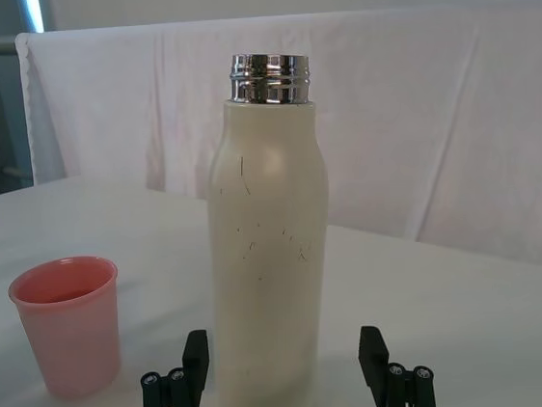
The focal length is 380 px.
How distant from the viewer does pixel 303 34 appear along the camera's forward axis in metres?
0.593

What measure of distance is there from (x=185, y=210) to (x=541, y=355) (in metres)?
0.517

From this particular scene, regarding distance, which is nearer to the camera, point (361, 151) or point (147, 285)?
point (147, 285)

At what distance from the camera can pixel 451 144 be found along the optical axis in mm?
526

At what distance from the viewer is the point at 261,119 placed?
0.175 meters

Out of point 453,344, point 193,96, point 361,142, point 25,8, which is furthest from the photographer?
point 25,8

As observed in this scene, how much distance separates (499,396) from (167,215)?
0.507 m

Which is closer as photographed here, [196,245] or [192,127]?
[196,245]

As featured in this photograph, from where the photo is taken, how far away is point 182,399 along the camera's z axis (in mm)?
140

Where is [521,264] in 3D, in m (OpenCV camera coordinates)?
(0.313, 0.077, 0.469)

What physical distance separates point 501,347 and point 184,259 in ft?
1.133

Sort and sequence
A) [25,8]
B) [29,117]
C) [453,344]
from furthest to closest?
1. [25,8]
2. [29,117]
3. [453,344]

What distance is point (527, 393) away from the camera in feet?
0.880

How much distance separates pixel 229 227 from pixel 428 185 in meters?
0.444

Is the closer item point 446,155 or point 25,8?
point 446,155

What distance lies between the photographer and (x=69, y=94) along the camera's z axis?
0.881 m

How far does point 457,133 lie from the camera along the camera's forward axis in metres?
0.519

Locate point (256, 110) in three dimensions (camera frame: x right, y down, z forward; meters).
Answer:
(-0.007, -0.042, 0.174)

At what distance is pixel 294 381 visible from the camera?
21.0 cm

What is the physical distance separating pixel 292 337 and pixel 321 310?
0.177 m

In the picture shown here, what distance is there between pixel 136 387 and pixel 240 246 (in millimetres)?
165

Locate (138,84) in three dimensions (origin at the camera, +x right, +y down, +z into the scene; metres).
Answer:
(-0.271, -0.243, 0.781)

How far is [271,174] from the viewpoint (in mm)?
178
